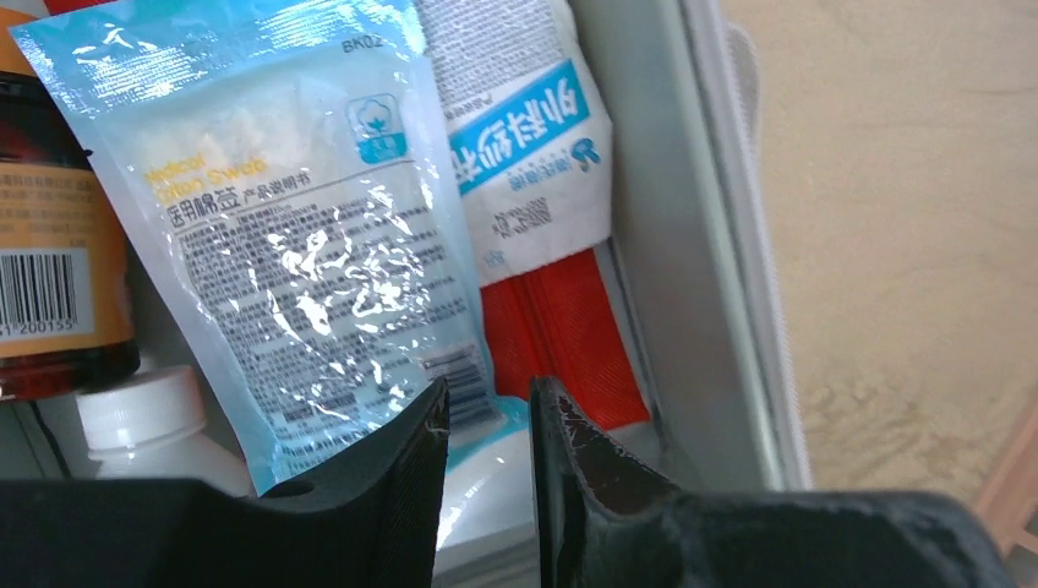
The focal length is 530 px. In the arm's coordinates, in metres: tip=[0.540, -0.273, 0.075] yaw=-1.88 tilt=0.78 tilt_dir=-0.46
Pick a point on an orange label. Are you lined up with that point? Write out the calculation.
Orange label: pixel (63, 241)
Spot straight below the gripper: (496, 382)
Offset right in the picture ≈ -0.112 m
Offset up in the picture ≈ 0.040 m
Picture right, in the arm's axes = (cos(yaw), sin(yaw)) = (cos(-1.88), sin(-1.88)) = (-0.304, -0.953)
Picture up, in the arm's axes = (-sin(yaw), cos(yaw)) = (0.953, -0.304)
Move = offset right × picture right + offset up × picture up = -0.112 × (-0.304, -0.953) + 0.040 × (0.953, -0.304) = (0.072, 0.095) m
New position = tip + move = (0.540, -0.273) + (0.072, 0.095) = (0.612, -0.178) m
Length of the move = √(0.072² + 0.095²) = 0.119 m
Lined up (within 0.02 m)? 0.119 ≥ 0.02, so no
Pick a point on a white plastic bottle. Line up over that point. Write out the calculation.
White plastic bottle: pixel (142, 417)
Spot straight below the gripper: (496, 382)
Offset right in the picture ≈ -0.099 m
Offset up in the picture ≈ -0.009 m
Picture right, in the arm's axes = (cos(yaw), sin(yaw)) = (cos(-1.88), sin(-1.88)) = (-0.304, -0.953)
Picture up, in the arm's axes = (-sin(yaw), cos(yaw)) = (0.953, -0.304)
Move = offset right × picture right + offset up × picture up = -0.099 × (-0.304, -0.953) + (-0.009) × (0.953, -0.304) = (0.022, 0.097) m
New position = tip + move = (0.540, -0.273) + (0.022, 0.097) = (0.562, -0.176) m
Length of the move = √(0.022² + 0.097²) = 0.099 m
Lined up already (within 0.02 m)? 0.099 ≥ 0.02, so no
